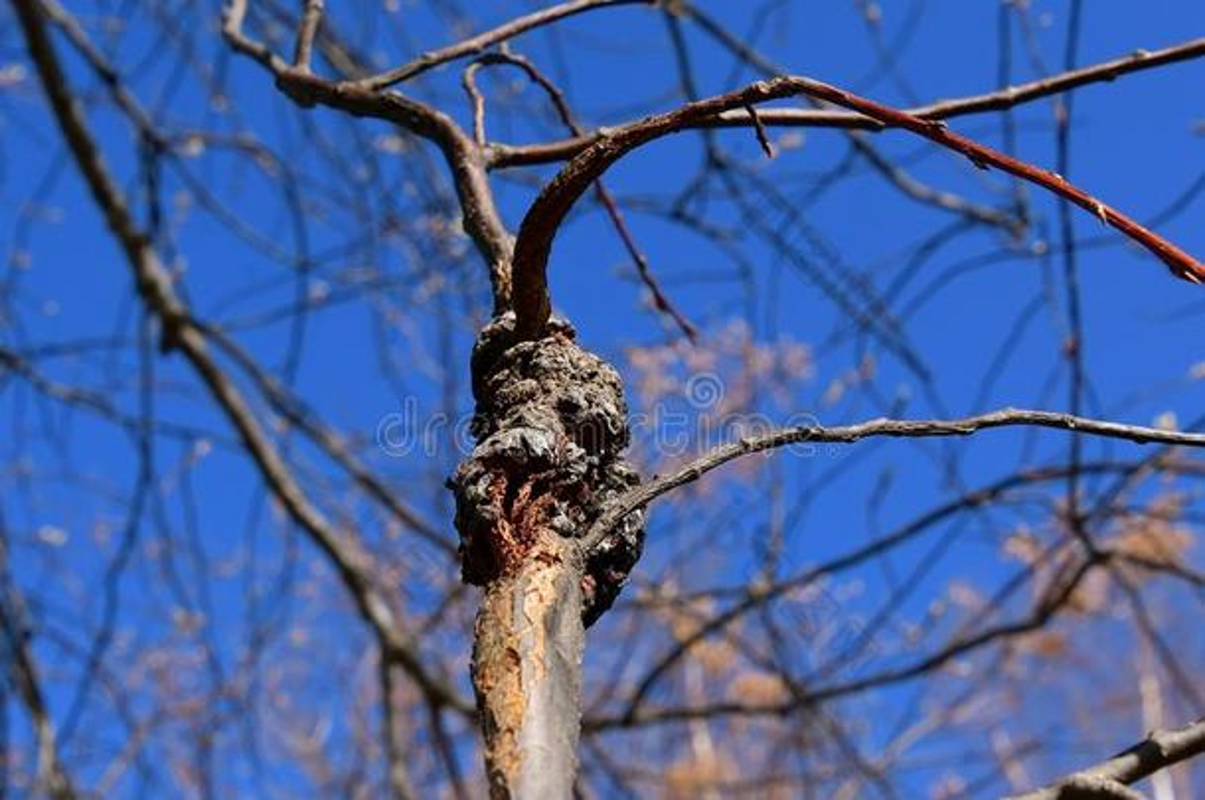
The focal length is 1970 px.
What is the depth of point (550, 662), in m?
0.501
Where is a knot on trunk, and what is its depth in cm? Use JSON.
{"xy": [546, 457], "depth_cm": 55.0}
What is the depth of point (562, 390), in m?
0.574
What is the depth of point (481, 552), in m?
0.543
